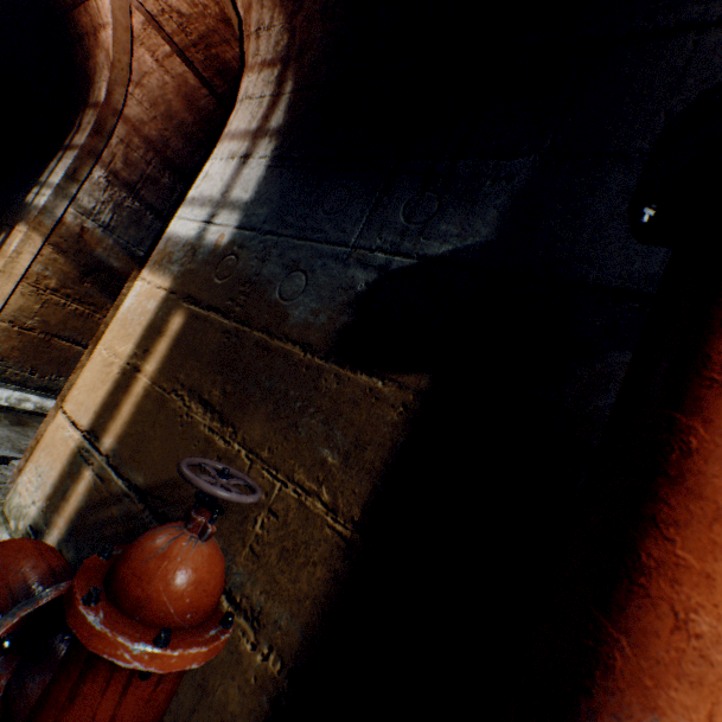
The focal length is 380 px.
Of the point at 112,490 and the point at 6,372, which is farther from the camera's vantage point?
the point at 6,372

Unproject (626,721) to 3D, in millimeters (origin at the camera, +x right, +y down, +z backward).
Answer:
(279, 378, -404)

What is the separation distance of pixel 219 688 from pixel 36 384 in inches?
129

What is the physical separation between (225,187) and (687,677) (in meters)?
1.88

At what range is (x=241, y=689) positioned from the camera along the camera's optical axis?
2.73 ft

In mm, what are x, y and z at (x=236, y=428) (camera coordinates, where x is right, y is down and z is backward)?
(-363, 195, -1108)

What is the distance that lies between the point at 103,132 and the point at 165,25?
0.91m

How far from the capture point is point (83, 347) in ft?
10.7

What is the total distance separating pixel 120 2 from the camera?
253 centimetres

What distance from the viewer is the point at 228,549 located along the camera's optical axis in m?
0.98

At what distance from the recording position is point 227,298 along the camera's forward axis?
1352 mm

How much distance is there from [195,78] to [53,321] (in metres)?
2.24

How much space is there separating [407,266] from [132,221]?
3223 mm

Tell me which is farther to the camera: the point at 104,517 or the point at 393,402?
the point at 104,517

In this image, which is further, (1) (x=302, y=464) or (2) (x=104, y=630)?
(1) (x=302, y=464)

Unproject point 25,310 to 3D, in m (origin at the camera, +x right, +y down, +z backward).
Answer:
(-2.57, -0.39, -2.90)

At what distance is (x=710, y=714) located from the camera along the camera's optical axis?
0.39 meters

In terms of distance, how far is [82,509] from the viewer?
1324 mm

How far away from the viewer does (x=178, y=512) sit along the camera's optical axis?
1.10 metres

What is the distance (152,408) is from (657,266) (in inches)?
58.3

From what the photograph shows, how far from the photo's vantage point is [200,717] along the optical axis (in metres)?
0.85

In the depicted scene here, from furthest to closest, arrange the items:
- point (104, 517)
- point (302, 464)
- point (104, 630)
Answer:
point (104, 517) > point (302, 464) > point (104, 630)

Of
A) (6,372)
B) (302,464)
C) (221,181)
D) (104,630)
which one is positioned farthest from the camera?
(6,372)
